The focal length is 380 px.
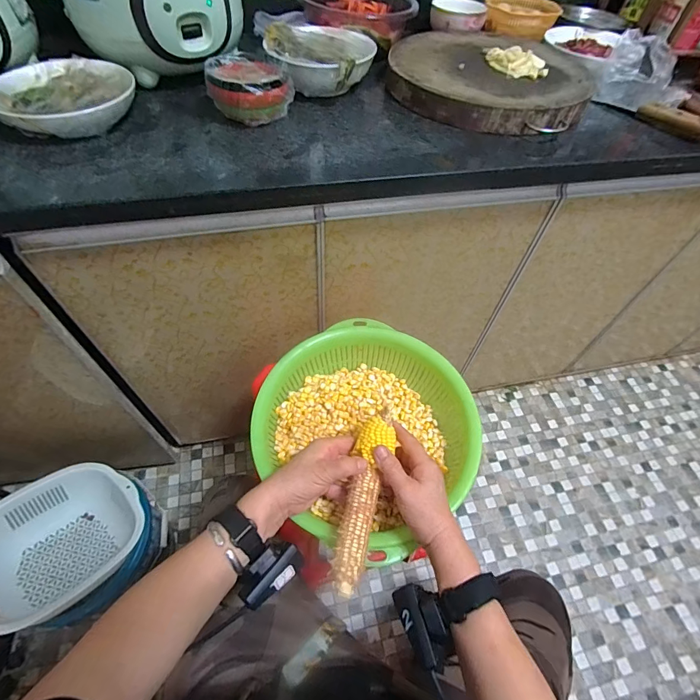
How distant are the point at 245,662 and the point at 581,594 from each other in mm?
857

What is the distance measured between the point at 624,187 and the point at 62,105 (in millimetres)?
858

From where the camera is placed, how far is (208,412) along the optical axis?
44.31 inches

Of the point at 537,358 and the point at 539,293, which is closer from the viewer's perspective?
the point at 539,293

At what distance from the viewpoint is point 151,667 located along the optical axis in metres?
0.32

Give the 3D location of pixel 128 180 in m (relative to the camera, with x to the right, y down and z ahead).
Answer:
(-0.270, -0.206, 0.461)

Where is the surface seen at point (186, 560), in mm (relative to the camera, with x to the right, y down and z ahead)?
(-162, 209, 375)

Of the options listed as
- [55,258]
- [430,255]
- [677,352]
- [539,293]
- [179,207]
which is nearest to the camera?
[179,207]

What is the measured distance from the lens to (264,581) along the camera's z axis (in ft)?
1.28

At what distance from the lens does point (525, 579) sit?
0.56 metres

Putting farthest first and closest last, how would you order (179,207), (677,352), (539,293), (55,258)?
(677,352) > (539,293) > (55,258) > (179,207)

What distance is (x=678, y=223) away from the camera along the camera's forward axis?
2.480ft

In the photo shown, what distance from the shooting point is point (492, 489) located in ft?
3.45

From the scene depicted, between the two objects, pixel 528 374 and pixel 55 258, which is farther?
pixel 528 374

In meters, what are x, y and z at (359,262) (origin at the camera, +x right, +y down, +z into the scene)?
(0.016, -0.151, 0.656)

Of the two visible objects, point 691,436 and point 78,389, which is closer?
point 78,389

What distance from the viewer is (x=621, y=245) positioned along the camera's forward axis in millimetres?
774

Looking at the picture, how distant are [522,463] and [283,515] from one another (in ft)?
2.94

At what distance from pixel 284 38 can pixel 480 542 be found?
114.4 centimetres

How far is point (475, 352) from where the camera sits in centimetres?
97.9

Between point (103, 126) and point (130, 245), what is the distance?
0.16 m

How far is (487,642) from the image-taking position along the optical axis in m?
0.34

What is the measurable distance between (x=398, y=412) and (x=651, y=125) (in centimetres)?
64.4
